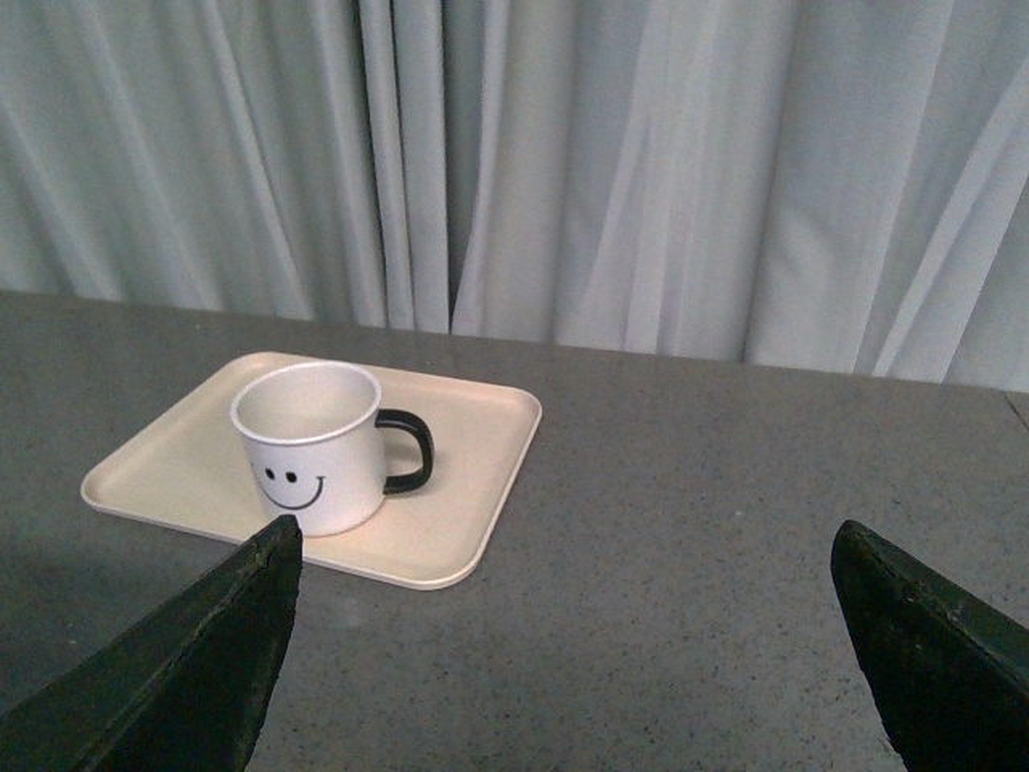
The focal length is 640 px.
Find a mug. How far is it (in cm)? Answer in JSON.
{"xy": [309, 418], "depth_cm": 46.3}
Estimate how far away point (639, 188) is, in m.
0.534
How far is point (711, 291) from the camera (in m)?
0.599
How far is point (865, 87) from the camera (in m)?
0.446
